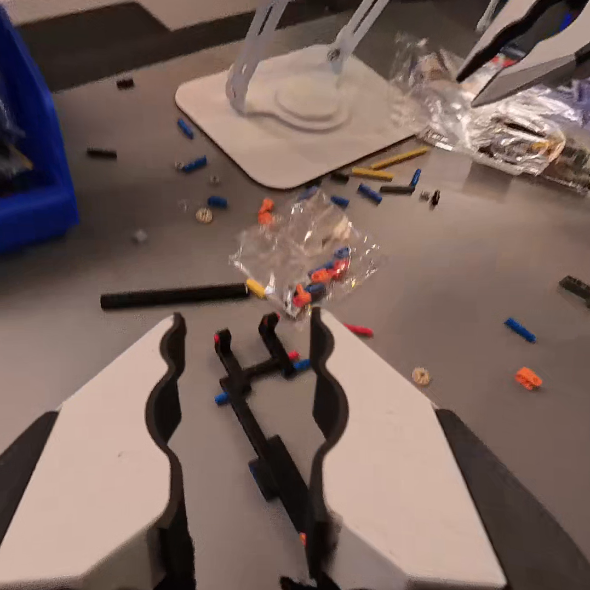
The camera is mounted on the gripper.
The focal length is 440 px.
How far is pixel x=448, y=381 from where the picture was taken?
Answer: Approx. 31.6 cm.
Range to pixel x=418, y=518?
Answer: Approx. 6.8 cm.
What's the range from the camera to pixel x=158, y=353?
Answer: Approx. 10.7 cm.
